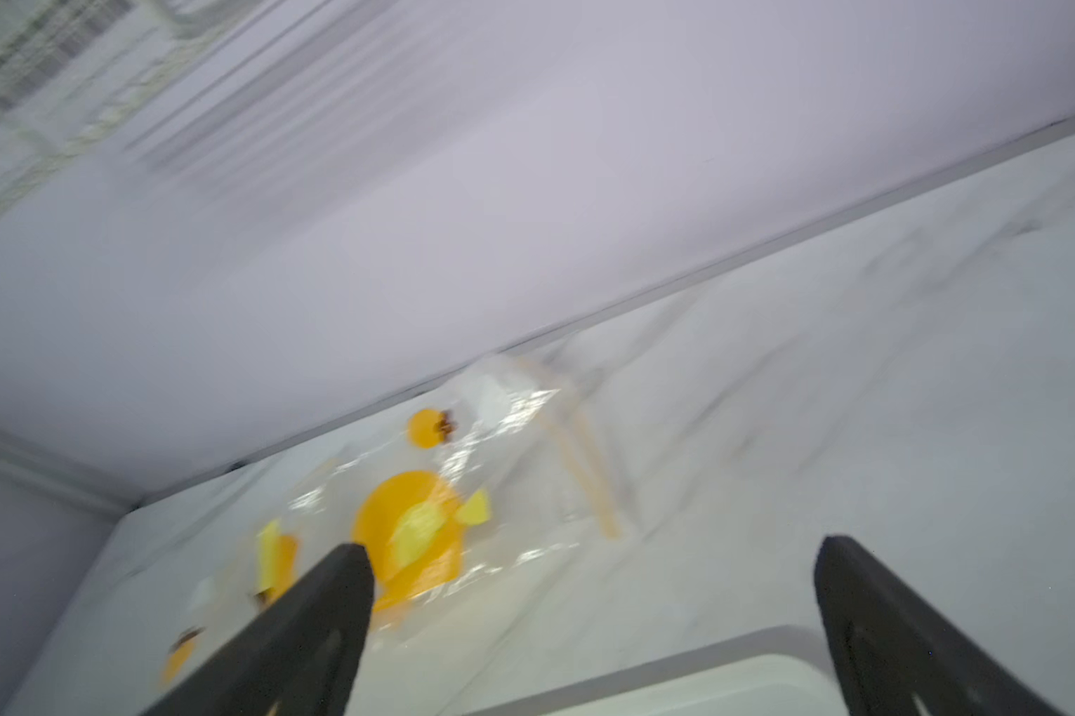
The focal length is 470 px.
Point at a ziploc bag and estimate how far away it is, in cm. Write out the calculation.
Location: (505, 491)
Opposite edges: (184, 629), (591, 427)
Apparent size = sqrt((591 - 184)^2 + (629 - 427)^2) = 454 px
True size: about 32.8 cm
Distance = focal length * true size / apparent size = 470 * 32.8 / 454 = 34.0 cm
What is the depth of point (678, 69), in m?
0.336
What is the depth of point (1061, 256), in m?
0.296
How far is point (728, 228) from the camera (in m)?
0.422
